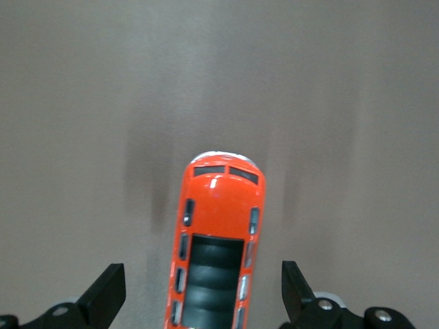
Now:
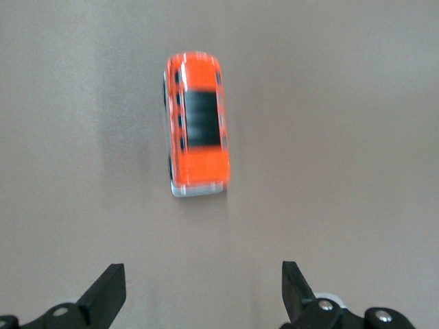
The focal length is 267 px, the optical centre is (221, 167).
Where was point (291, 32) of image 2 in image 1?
[390, 156]
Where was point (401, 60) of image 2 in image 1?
out of view
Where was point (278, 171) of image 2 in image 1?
out of view
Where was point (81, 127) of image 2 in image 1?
[67, 280]
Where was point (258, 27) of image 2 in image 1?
[337, 146]
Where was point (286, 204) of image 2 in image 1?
out of view
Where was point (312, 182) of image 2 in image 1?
out of view
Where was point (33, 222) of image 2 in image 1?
out of view
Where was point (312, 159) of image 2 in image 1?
out of view
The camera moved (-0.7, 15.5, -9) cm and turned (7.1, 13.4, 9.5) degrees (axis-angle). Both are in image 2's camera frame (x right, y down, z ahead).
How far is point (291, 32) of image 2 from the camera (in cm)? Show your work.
In image 1: (390, 156)
Lens distortion: small
With the camera's turn undone = (390, 156) rotated by (-7.1, -13.4, -9.5) degrees = (311, 169)
Parallax in y = 169 - 32 = 137 px
Pixels from centre = 169 - 167 = 2 px
Depth = (focal length × move down - pixels from centre × move ahead) / parallax = (267 × 15.5 - 2 × (-9)) / 137 = (4138.5 - (-18)) / 137 = 4156.5 / 137 = 30.3 cm
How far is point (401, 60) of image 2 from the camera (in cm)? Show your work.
In image 1: out of view, so can't triangulate
Depth by eye ≈ 34.0 cm
